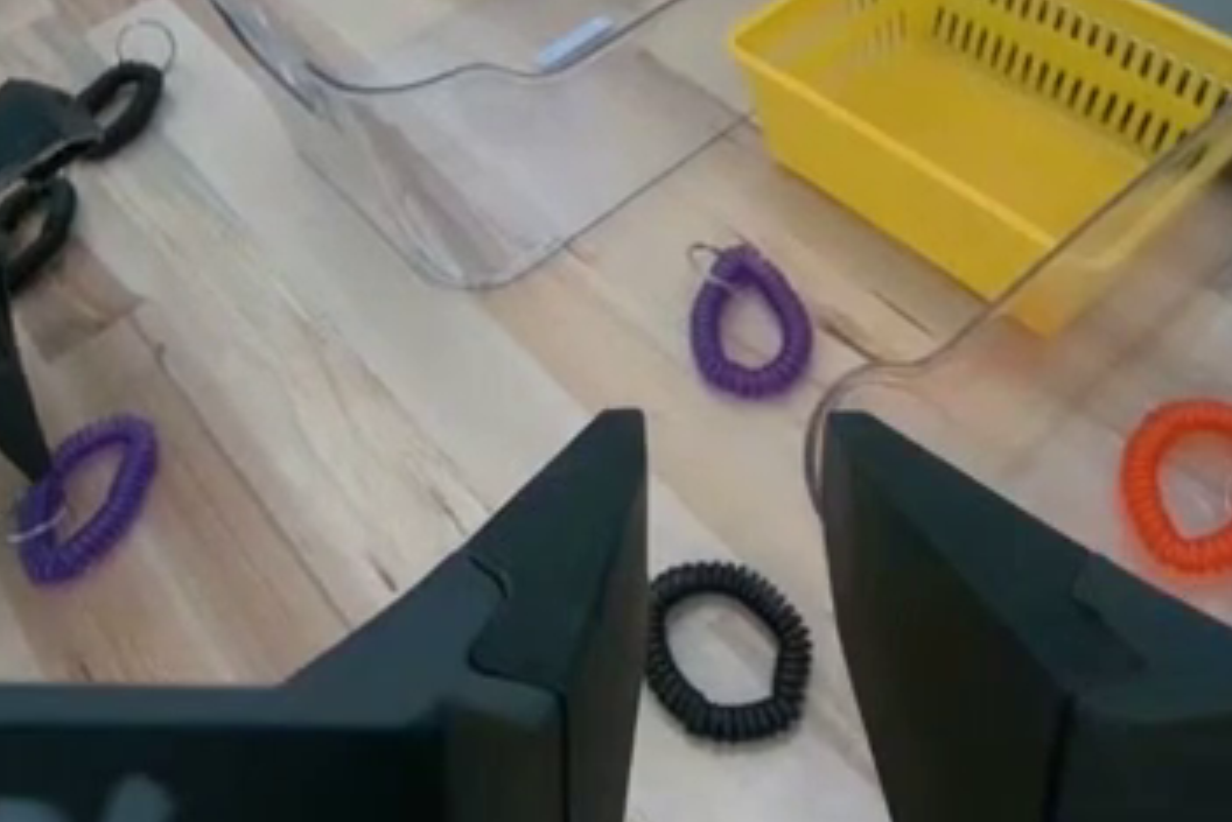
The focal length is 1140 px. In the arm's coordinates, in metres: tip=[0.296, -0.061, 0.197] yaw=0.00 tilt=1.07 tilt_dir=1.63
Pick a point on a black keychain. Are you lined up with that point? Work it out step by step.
Black keychain: at (726, 648)
Spot straight below the gripper: below the picture
Error right in the picture ≈ -0.006 m
Error up in the picture ≈ 0.064 m
Picture right, in the arm's axes = (cos(yaw), sin(yaw)) = (cos(0.00), sin(0.00)) = (1.000, 0.000)
Picture up, in the arm's axes = (-sin(yaw), cos(yaw)) = (0.000, 1.000)
Move = error right × picture right + error up × picture up = -0.006 × (1.000, 0.000) + 0.064 × (0.000, 1.000) = (-0.006, 0.064) m
Goal = tip + move = (0.296, -0.061) + (-0.006, 0.064) = (0.290, 0.003) m
Distance to move = √((-0.006)² + 0.064²) = 0.064 m
Lined up (within 0.02 m)? 0.064 ≥ 0.02, so no
